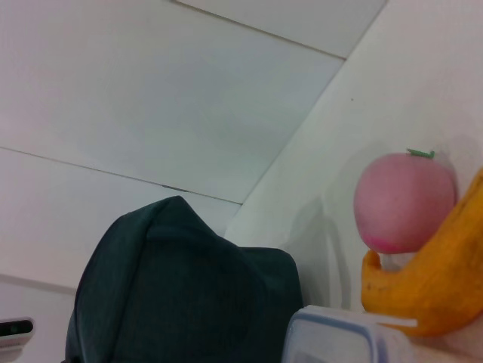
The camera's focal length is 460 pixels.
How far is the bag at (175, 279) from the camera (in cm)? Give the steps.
Physical size ≈ 17.9 cm
Endpoints: (81, 279), (298, 279)
Size in the image = 298 − 81 = 217 px
Distance from the camera = focal length × physical size ÷ size in the image = 460 × 17.9 ÷ 217 = 37.9 cm
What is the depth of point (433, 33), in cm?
35.3
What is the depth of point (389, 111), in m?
0.39
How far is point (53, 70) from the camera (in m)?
0.53
